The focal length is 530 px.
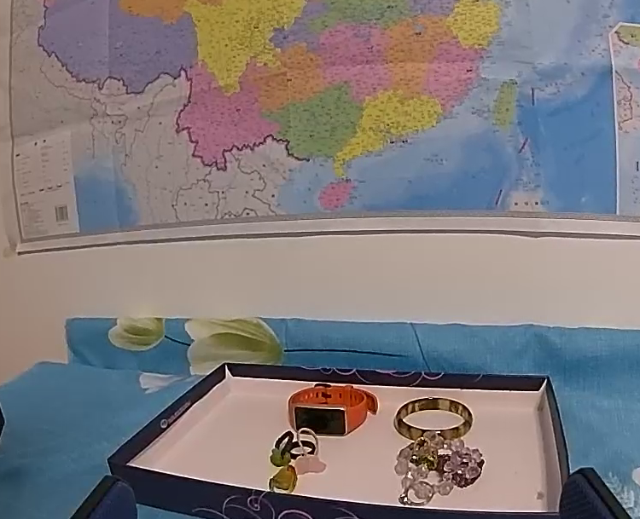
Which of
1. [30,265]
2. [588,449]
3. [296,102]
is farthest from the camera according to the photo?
[30,265]

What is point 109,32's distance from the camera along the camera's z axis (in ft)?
1.913

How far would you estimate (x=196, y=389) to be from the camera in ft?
1.435

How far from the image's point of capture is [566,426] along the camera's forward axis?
1.193ft

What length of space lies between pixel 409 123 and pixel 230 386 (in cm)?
30.4

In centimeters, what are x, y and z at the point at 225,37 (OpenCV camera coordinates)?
(-10.4, -24.7, 53.4)

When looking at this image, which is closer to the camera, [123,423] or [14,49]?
[123,423]

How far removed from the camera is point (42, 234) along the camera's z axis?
67.5 cm

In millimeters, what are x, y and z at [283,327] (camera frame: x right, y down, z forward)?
(-39, 72, 553)

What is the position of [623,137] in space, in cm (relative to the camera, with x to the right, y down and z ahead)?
(28.1, -12.5, 42.6)

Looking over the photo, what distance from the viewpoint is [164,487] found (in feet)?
0.992

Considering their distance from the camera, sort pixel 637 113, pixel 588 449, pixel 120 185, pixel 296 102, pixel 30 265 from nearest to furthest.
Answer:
pixel 588 449 → pixel 637 113 → pixel 296 102 → pixel 120 185 → pixel 30 265

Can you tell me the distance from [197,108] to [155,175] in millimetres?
95

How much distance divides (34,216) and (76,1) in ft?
1.014

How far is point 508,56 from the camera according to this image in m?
0.447

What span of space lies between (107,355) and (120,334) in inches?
1.42

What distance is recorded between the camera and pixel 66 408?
468 mm

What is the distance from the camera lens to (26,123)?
0.652 m

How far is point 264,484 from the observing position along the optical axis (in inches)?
13.04

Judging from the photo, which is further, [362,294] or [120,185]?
[120,185]

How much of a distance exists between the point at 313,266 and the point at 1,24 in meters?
0.631

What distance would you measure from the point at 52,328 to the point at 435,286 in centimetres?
54.9

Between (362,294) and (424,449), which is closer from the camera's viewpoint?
(424,449)
